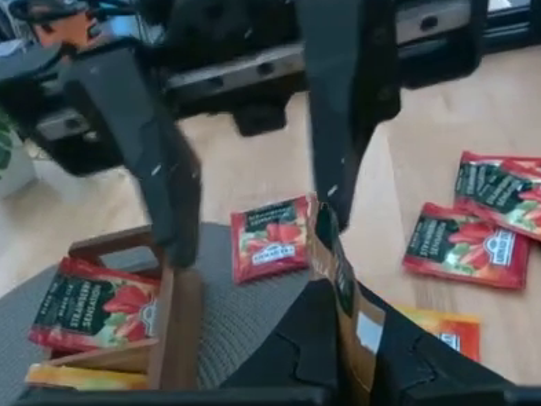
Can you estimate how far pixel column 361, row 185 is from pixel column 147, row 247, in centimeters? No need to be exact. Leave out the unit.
18
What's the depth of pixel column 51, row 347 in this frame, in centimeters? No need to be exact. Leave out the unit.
26
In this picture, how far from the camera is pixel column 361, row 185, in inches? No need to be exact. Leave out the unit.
15
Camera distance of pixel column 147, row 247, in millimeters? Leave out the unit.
302
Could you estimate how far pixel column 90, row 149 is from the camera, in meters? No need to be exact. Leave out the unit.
0.20
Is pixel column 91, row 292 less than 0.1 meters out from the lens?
No
